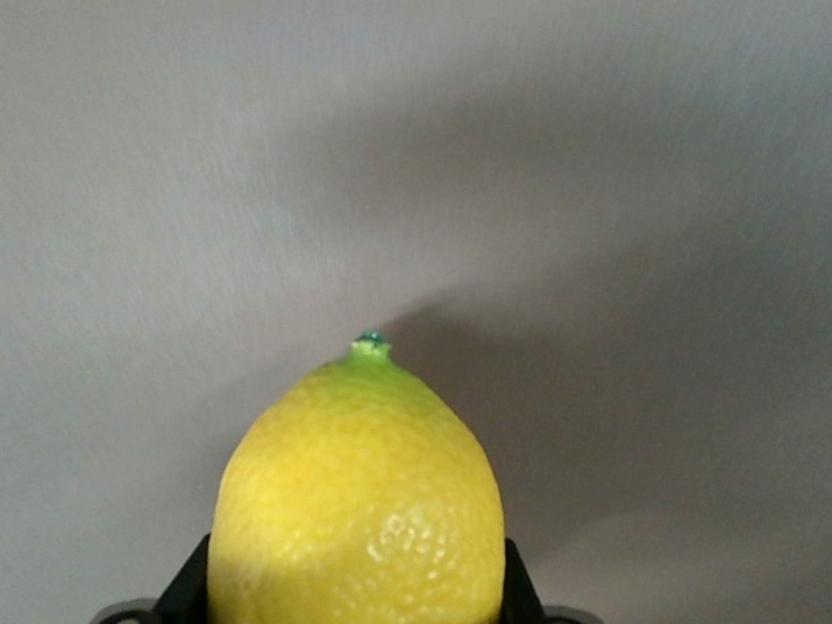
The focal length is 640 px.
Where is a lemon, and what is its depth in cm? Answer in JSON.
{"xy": [355, 554], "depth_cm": 11.8}
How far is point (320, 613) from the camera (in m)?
0.116
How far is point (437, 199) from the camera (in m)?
0.167
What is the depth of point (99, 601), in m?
0.202
